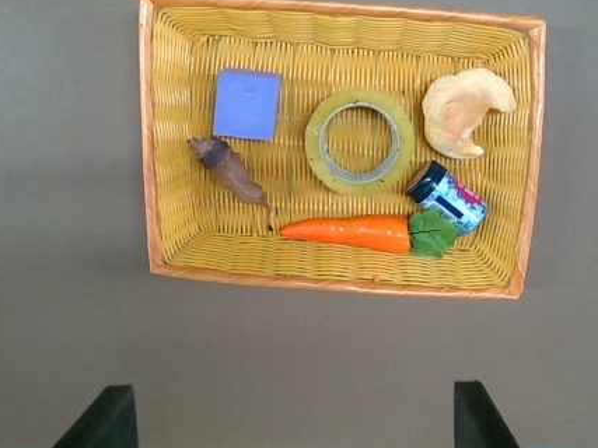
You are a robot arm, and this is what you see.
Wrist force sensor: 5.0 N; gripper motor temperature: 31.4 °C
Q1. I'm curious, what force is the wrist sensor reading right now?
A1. 5.0 N

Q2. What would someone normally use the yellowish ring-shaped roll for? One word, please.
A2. Sticking

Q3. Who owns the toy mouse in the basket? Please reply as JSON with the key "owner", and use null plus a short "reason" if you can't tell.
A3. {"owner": null, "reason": "A photo can't show who it belongs to."}

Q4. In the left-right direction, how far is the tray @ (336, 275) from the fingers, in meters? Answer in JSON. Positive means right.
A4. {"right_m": 0.019}

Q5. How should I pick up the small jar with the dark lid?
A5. Grip it gently but firmly around its sides rather than by the lid, in case the lid is loose.

